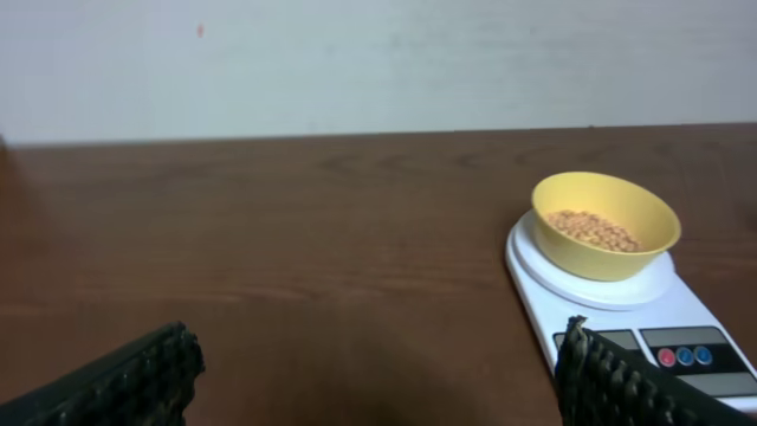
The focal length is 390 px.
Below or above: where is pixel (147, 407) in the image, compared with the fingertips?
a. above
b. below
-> b
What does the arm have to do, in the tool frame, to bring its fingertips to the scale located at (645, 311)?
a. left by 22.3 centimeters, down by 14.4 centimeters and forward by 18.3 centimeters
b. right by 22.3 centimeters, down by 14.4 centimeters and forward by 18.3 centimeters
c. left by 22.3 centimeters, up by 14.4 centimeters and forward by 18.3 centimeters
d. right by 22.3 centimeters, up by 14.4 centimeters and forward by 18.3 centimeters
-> b
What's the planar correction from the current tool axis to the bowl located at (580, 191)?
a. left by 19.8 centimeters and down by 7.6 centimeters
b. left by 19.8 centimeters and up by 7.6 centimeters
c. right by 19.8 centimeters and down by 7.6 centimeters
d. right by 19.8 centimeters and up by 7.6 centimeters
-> c
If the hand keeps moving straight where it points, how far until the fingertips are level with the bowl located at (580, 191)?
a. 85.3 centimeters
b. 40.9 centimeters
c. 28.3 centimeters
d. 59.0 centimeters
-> c
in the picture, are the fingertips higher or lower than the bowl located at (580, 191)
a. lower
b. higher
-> a
